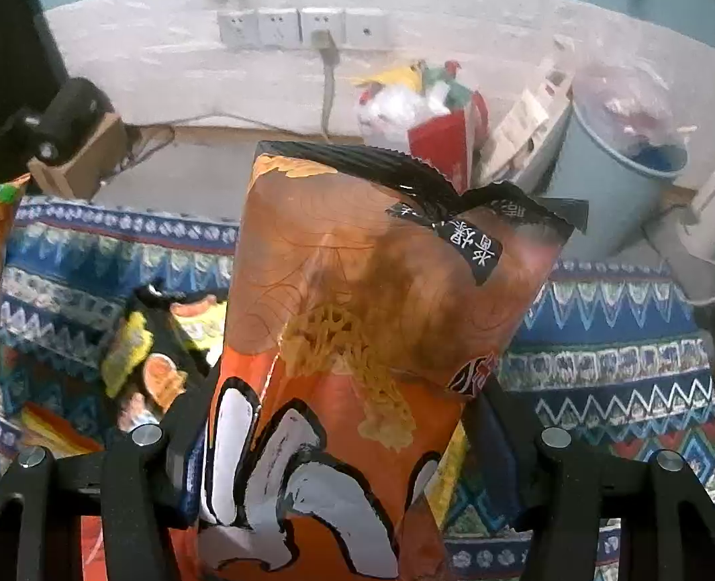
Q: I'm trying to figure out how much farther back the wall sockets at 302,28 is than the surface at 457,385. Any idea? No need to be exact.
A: 580 mm.
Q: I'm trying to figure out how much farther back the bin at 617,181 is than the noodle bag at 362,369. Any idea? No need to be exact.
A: 471 mm.
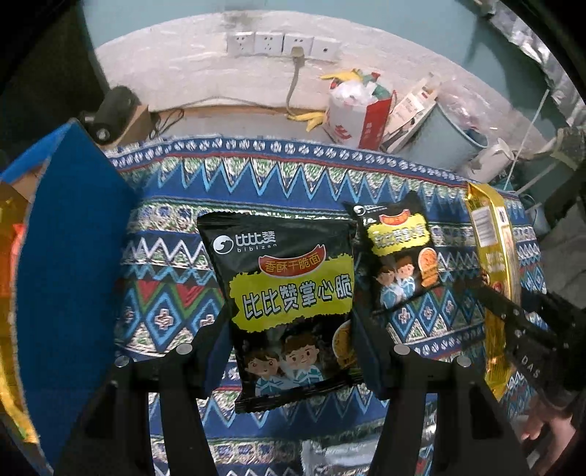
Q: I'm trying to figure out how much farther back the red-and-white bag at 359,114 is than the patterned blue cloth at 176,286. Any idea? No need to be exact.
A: 330 mm.
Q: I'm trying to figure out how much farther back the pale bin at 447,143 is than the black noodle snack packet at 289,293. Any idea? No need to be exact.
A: 442 mm.
